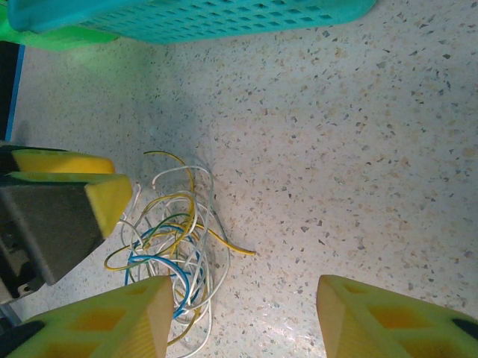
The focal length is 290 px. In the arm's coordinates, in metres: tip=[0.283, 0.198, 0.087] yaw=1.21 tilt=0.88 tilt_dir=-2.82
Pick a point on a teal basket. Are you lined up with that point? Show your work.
Teal basket: at (158, 22)
Going straight down, the gripper lands at: (333, 267)
Offset right in the image ≈ -0.080 m
Offset up in the image ≈ 0.150 m
Image right, in the arm's axes = (cos(yaw), sin(yaw)) = (cos(1.21), sin(1.21)) = (0.353, 0.936)
Image up, in the arm's axes = (-sin(yaw), cos(yaw)) = (-0.936, 0.353)
Move = offset right · image right + offset up · image up = -0.080 · (0.353, 0.936) + 0.150 · (-0.936, 0.353) = (-0.169, -0.022) m
New position = tip + move = (0.283, 0.198) + (-0.169, -0.022) = (0.114, 0.176) m
Distance to move = √((-0.169)² + (-0.022)²) = 0.170 m
Lined up (within 0.02 m)? 0.170 ≥ 0.02, so no
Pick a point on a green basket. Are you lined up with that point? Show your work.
Green basket: at (67, 37)
Going straight down, the gripper lands at: (333, 267)
Offset right in the image ≈ -0.260 m
Offset up in the image ≈ 0.229 m
Image right, in the arm's axes = (cos(yaw), sin(yaw)) = (cos(1.21), sin(1.21)) = (0.353, 0.936)
Image up, in the arm's axes = (-sin(yaw), cos(yaw)) = (-0.936, 0.353)
Move = offset right · image right + offset up · image up = -0.260 · (0.353, 0.936) + 0.229 · (-0.936, 0.353) = (-0.306, -0.163) m
New position = tip + move = (0.283, 0.198) + (-0.306, -0.163) = (-0.023, 0.035) m
Distance to move = √((-0.306)² + (-0.163)²) = 0.347 m
Lined up (within 0.02 m)? 0.347 ≥ 0.02, so no
